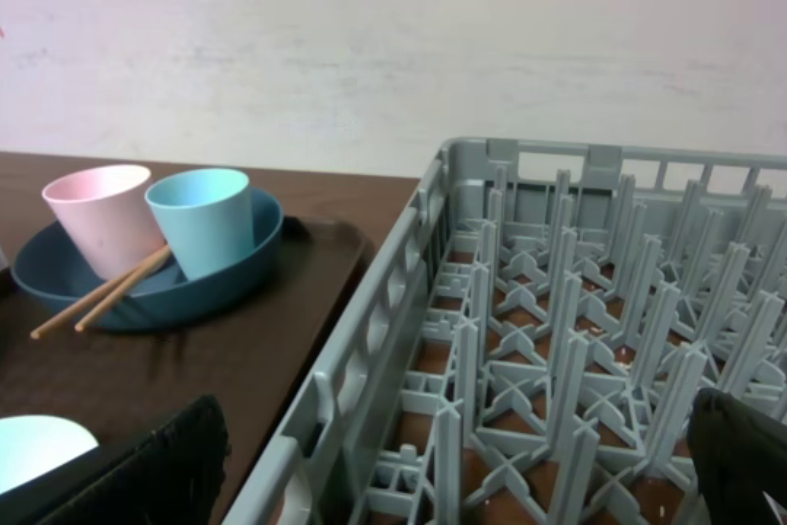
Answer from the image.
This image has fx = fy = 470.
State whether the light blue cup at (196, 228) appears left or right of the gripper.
left

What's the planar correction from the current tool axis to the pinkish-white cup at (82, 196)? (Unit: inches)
11.9 left; 1.6 down

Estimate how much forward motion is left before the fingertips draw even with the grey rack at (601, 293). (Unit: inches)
10.8

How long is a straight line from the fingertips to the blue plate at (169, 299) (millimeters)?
311

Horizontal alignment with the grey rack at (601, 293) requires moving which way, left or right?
right

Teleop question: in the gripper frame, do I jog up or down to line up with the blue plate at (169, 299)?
down

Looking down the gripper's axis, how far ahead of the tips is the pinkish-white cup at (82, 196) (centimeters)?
29.9

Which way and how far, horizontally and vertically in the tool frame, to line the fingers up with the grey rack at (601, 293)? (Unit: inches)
5.0 right; 4.6 down

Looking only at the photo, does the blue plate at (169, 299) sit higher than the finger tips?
yes

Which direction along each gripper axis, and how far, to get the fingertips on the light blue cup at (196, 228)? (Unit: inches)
7.5 left; 2.1 down; 10.2 forward

